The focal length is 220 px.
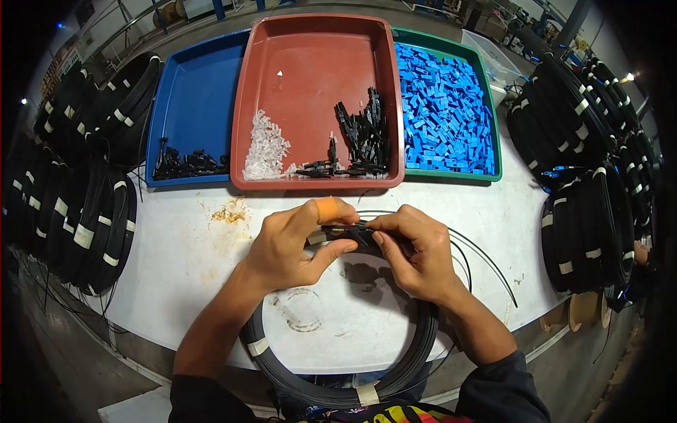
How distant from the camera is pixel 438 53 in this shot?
339 millimetres

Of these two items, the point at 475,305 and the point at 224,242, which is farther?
the point at 224,242

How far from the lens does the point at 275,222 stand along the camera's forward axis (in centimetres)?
19.1

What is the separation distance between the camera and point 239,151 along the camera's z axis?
0.306 metres

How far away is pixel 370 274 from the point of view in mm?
305

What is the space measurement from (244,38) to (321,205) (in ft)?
1.381

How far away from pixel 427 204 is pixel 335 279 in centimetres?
19.5

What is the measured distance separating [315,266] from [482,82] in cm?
49.3

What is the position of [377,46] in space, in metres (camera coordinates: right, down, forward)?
(0.080, -0.331, 0.332)

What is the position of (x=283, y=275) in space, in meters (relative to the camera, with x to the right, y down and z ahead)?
(-0.052, 0.060, 0.202)

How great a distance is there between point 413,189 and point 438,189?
5.3 cm

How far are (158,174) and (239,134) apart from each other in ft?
0.707

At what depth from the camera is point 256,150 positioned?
33.7 centimetres

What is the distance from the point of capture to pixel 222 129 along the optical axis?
341 mm

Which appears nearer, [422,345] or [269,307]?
[422,345]

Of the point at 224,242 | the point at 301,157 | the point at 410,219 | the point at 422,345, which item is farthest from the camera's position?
the point at 301,157

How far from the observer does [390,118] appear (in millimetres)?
323

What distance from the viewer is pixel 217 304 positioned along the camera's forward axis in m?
0.217

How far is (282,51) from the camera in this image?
12.99 inches

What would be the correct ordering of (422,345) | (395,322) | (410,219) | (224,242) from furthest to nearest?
(224,242) > (395,322) > (422,345) > (410,219)

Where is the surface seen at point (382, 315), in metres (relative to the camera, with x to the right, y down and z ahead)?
(0.066, 0.147, 0.284)

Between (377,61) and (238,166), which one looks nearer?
(238,166)

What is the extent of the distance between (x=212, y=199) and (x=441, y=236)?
0.352m
